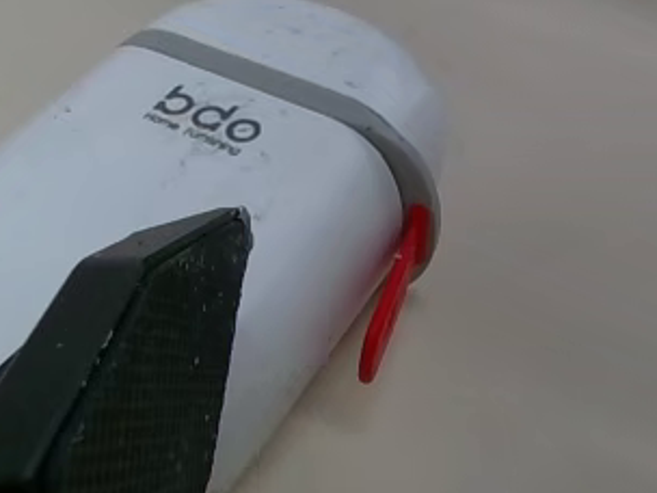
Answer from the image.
Question: Point (x=145, y=260) closer than point (x=301, y=117)?
[1] Yes
[2] No
Answer: 1

Question: Q: distance between point (x=68, y=383) and point (x=102, y=290)?
[1] 4.7 cm
[2] 2.3 cm
[3] 1.1 cm
Answer: 3

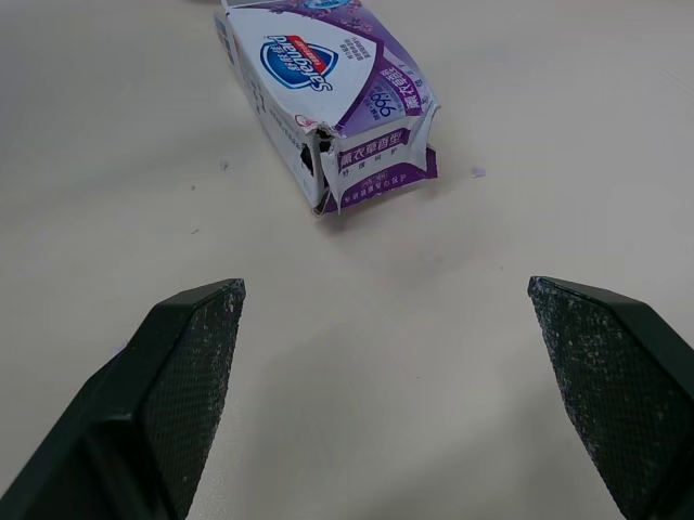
Question: Point (x=429, y=247) closer than point (x=339, y=351)?
[1] Yes
[2] No
Answer: 2

Question: Q: distance between point (x=343, y=139) and point (x=339, y=351)?
[1] 11.3 cm
[2] 4.4 cm
[3] 7.1 cm
[4] 18.1 cm
Answer: 3

